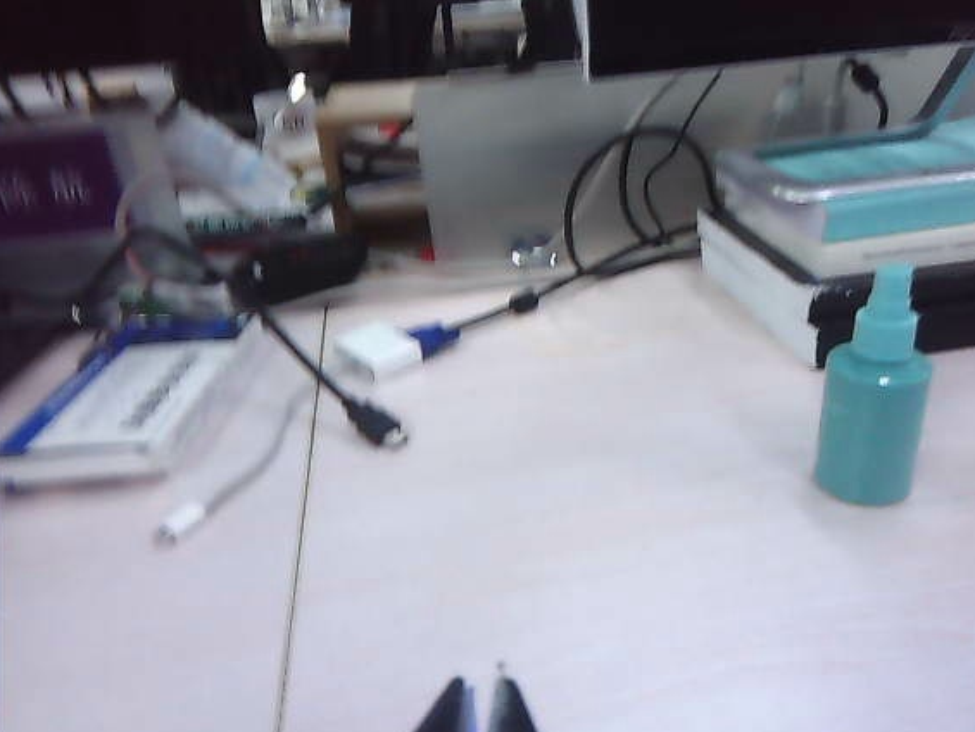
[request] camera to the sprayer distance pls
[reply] About 361 mm.
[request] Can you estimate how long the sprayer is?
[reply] About 117 mm.
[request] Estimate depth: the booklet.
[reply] About 473 mm.
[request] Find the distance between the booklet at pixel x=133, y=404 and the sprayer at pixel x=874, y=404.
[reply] About 416 mm.
